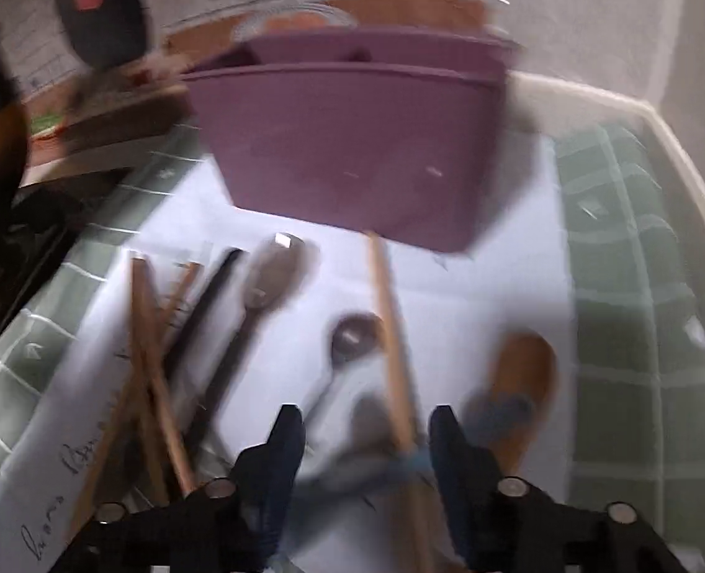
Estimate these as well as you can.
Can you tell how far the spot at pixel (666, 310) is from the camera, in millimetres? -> 154 mm.
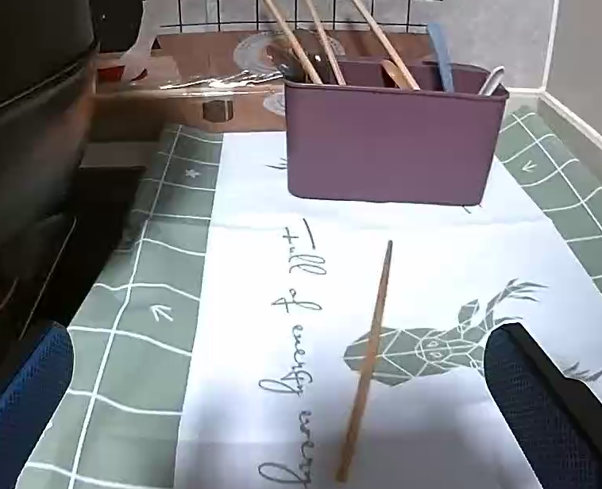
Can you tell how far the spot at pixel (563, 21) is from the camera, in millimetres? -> 464 mm.
